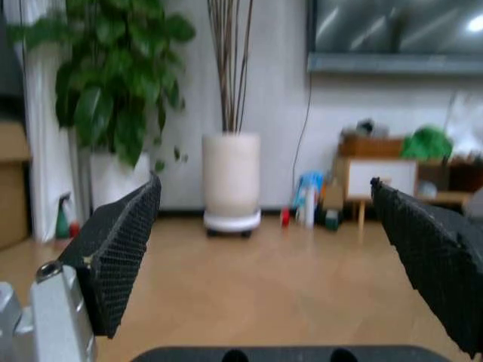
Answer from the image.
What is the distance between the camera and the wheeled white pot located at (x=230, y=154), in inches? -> 60.0
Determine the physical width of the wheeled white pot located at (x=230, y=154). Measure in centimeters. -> 36.5
